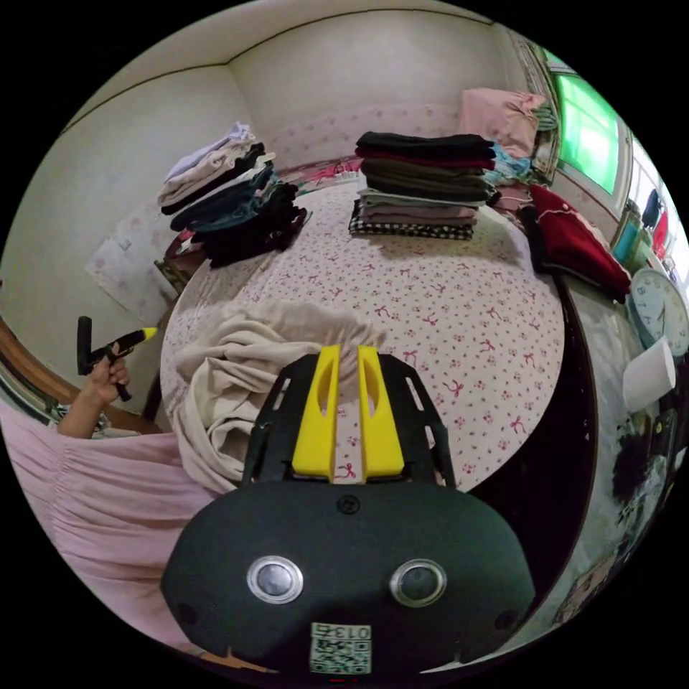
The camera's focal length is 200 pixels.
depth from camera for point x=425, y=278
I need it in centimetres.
42.5 cm

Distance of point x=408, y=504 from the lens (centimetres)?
4.4 cm

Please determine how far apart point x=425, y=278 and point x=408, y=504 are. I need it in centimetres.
46.5 cm

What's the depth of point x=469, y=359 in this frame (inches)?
12.4 in

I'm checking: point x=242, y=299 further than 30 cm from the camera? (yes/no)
Yes

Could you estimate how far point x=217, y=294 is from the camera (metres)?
0.591 m

